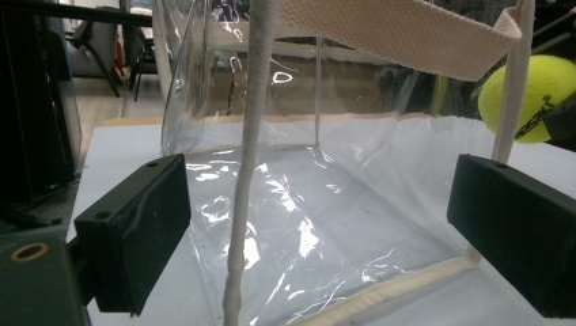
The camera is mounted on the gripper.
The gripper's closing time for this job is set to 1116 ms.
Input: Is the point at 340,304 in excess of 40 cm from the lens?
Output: nope
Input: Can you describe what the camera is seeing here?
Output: Two dark gripper fingers reach in from the left and right toward a clear plastic bag with cream edging, which stands on a pale table. A yellow-green ball is at the right, and part of a room with chairs shows in the background.
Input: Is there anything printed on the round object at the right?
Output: Yes, it has dark lettering printed on its surface.
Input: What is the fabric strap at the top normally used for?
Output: Carrying the bag
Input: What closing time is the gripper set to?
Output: 1116 ms
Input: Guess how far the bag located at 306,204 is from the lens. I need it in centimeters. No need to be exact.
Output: 28 cm
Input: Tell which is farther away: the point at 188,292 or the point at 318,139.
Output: the point at 318,139
